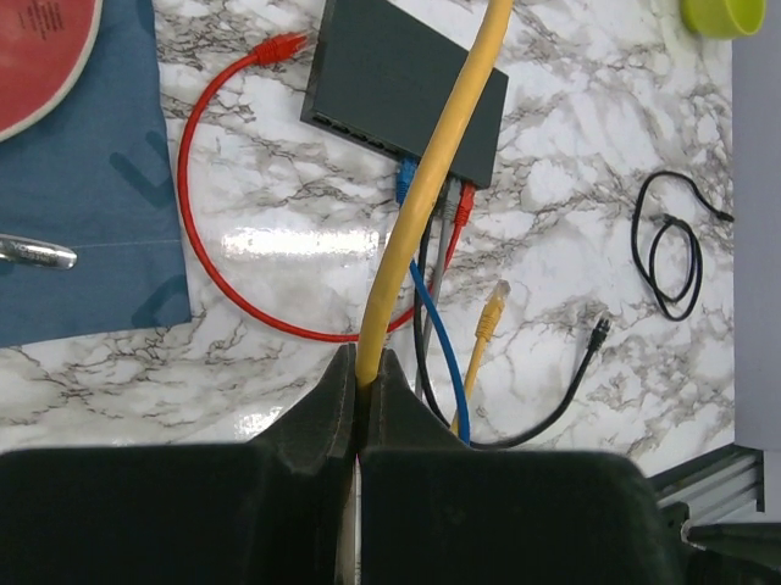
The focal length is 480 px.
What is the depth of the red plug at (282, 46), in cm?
32.0
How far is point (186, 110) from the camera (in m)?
0.29
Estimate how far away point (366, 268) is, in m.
0.36
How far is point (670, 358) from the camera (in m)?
0.58
